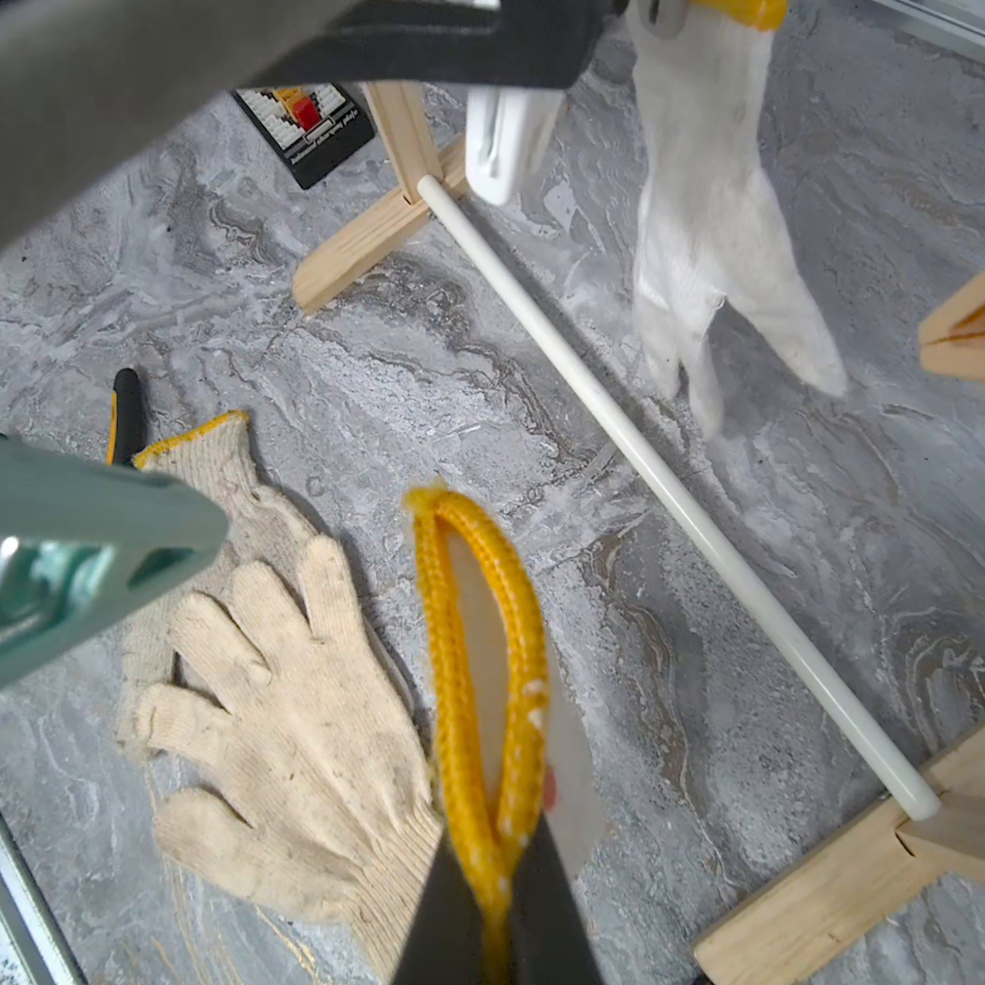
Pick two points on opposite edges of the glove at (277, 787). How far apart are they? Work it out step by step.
Real size ≈ 14.5 cm
Endpoints: (156, 836), (415, 733)
Size in pixels = sqrt((415 - 156)^2 + (836 - 733)^2) = 279 px
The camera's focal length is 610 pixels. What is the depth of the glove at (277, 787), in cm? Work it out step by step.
Depth = focal length * real size / size in pixels = 610 * 14.5 / 279 = 31.7 cm
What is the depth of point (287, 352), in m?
0.41
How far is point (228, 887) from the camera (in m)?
0.30
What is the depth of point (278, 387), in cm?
39.9
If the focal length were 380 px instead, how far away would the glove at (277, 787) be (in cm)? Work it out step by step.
Depth = focal length * real size / size in pixels = 380 * 14.5 / 279 = 19.7 cm
